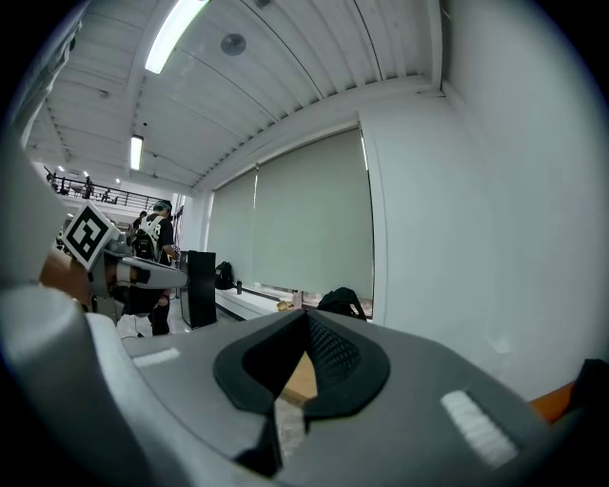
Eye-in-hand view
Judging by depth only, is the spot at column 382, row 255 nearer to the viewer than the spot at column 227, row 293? Yes
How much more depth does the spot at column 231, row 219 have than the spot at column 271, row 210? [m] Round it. 0.5
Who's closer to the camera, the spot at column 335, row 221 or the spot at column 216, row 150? spot at column 335, row 221
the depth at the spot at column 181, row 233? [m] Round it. 3.7
